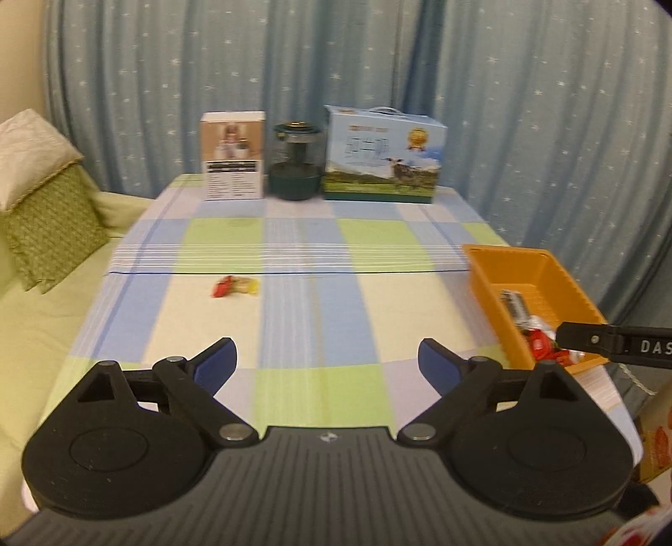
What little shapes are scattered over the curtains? Small stars
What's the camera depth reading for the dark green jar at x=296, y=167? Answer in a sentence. The camera's distance to the dark green jar at x=296, y=167 comes out to 0.661 metres.
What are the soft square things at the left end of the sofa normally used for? Resting or leaning on
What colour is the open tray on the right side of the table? The open tray is orange.
